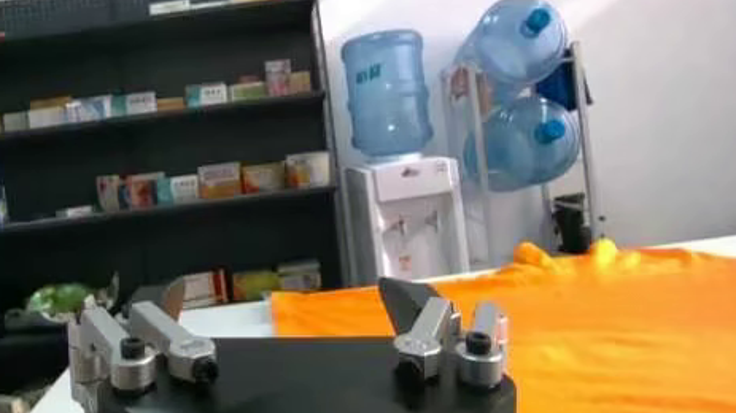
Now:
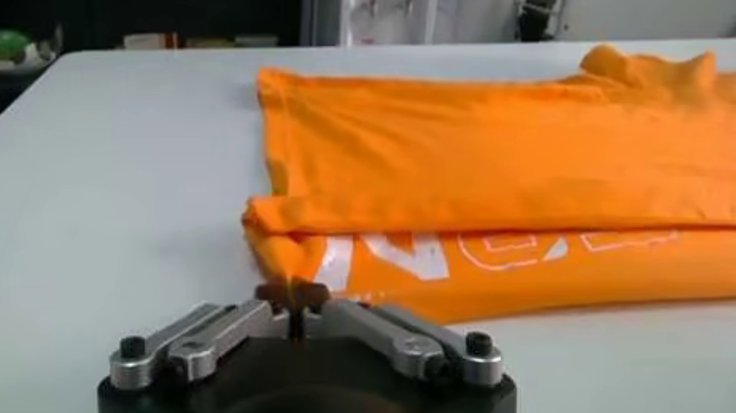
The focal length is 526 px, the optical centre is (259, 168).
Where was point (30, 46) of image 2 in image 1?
[89, 297]
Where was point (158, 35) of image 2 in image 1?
[207, 274]
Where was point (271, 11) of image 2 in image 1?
[310, 239]
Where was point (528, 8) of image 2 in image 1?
[559, 206]
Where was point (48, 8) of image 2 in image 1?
[107, 259]
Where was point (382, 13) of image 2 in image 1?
[412, 230]
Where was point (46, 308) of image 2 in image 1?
out of view
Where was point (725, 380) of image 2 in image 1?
out of view
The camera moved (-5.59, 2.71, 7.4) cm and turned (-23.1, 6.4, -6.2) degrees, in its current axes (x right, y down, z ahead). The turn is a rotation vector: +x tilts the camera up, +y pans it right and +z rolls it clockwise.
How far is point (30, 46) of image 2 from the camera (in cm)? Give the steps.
Same point in image 1: (89, 297)
Lens distortion: small
With the camera's turn undone = (89, 297) rotated by (23.1, -6.4, 6.2) degrees = (21, 60)
Disparity in y = 60 - 46 = 14 px
Pixels from centre = 60 - 168 = -108 px
Depth = (focal length * move down - pixels from centre * move ahead) / disparity = (526 * 2.71 - (-108) * 7.4) / 14 = (1425.46 - (-799.2)) / 14 = 2224.66 / 14 = 158.9 cm
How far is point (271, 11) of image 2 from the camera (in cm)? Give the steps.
Same point in image 1: (310, 239)
Lens distortion: small
With the camera's turn undone = (310, 239) rotated by (23.1, -6.4, 6.2) degrees = (255, 25)
Disparity in x = 255 - 271 = -16 px
Pixels from centre = 255 - 259 = -4 px
Depth = (focal length * move right - pixels from centre * move ahead) / disparity = (526 * (-5.59) - (-4) * 7.4) / (-16) = (-2940.34 - (-29.6)) / (-16) = -2910.74 / (-16) = 181.9 cm
